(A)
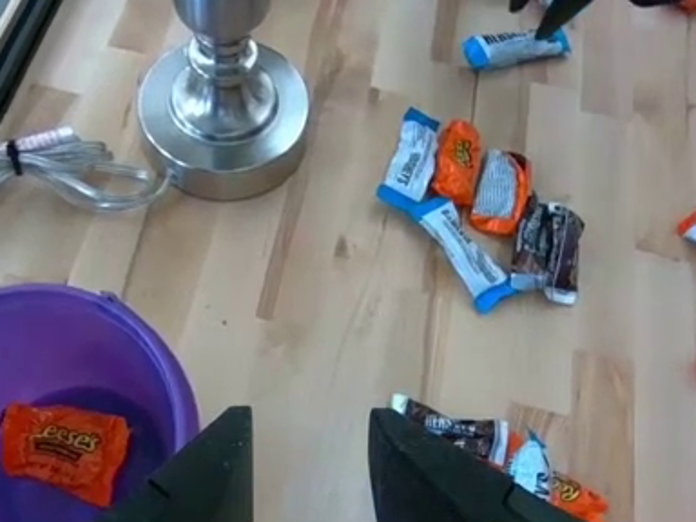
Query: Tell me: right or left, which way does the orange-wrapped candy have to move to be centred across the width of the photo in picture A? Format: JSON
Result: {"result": "right"}
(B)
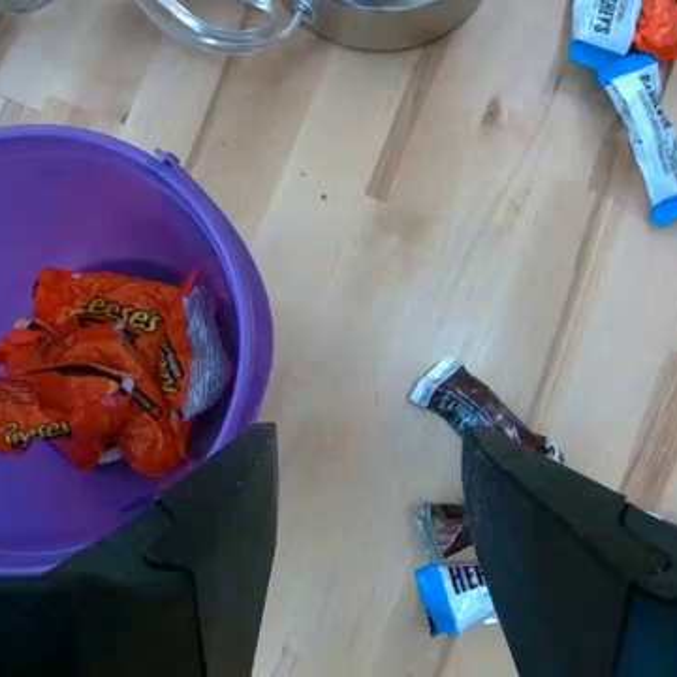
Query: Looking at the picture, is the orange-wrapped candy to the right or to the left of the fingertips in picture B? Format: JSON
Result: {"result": "right"}
